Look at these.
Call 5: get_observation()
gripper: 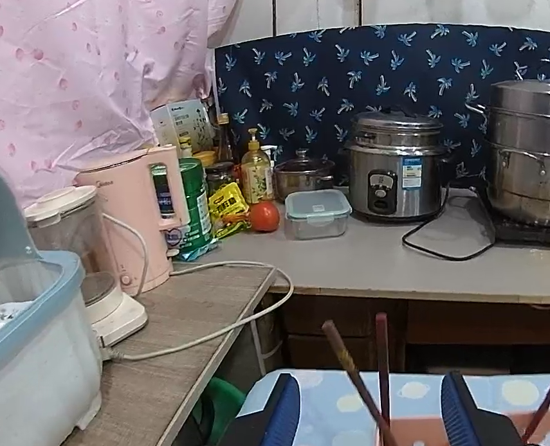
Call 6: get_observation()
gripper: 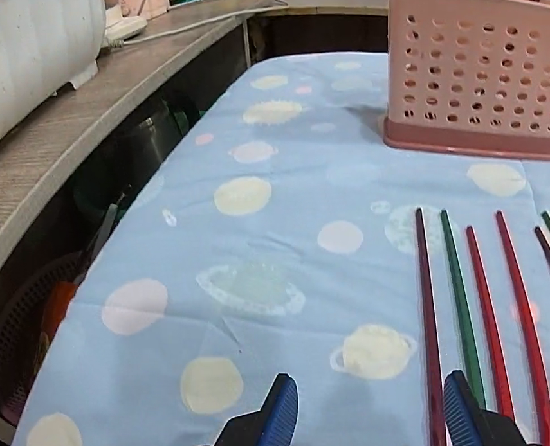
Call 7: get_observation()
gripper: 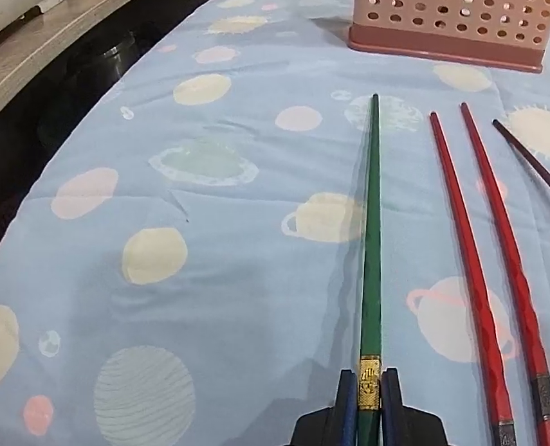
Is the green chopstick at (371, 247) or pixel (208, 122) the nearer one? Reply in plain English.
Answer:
The green chopstick at (371, 247) is nearer the lens.
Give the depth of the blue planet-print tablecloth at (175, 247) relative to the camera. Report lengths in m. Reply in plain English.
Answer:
It's 0.194m away.
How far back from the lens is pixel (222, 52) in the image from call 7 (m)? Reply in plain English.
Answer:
About 0.339m.
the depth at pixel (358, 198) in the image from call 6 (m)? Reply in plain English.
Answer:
0.290m.
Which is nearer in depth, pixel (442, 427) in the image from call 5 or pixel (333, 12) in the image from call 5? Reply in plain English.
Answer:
That would be pixel (442, 427) in the image from call 5.
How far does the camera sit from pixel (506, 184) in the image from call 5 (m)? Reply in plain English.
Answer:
0.781m or so.
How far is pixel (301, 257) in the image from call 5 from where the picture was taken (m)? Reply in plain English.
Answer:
Looks like 0.840m.
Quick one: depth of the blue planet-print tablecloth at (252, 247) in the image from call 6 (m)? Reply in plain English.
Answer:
It's about 0.269m away.
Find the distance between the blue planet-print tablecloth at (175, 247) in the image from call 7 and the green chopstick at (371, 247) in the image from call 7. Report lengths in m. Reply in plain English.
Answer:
About 0.096m, straight-line.
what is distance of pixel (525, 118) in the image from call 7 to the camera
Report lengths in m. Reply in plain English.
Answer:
The depth is 0.243m.
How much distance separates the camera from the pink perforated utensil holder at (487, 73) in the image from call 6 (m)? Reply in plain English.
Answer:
It's 0.268m away.
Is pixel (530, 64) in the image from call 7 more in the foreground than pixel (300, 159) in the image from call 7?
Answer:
No
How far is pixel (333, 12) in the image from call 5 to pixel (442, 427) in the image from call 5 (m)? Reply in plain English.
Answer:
Around 1.256m.
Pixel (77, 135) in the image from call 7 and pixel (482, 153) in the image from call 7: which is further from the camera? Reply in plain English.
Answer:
Pixel (77, 135) in the image from call 7 is the more distant one.
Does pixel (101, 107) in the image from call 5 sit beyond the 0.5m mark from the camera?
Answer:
Yes
